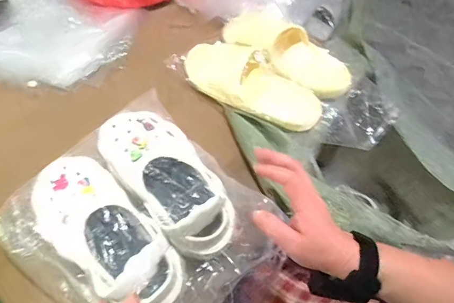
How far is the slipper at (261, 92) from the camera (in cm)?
60.4
